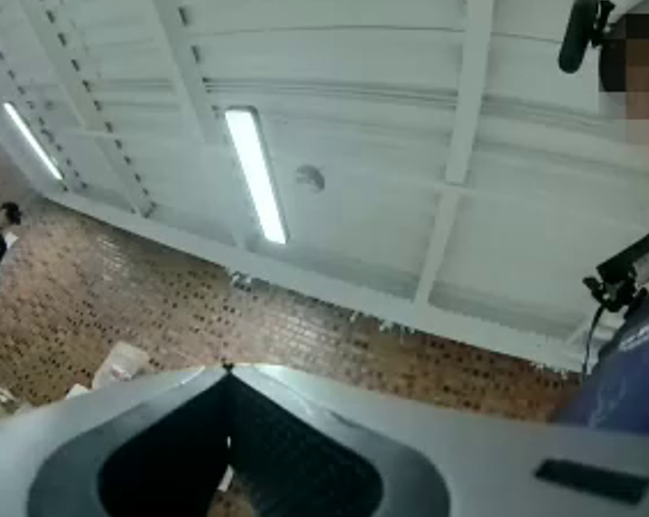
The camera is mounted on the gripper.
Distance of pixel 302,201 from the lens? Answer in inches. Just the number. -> 110.6
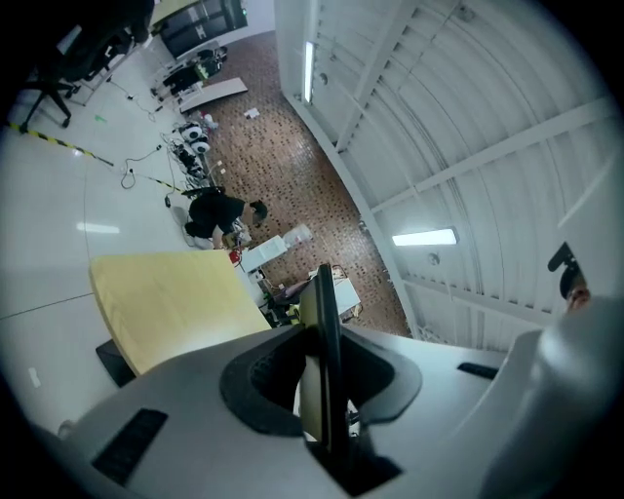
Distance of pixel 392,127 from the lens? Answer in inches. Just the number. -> 59.0
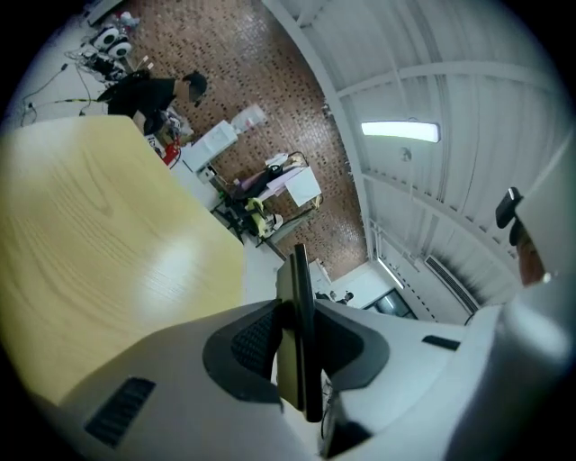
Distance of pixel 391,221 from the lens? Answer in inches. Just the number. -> 116.6
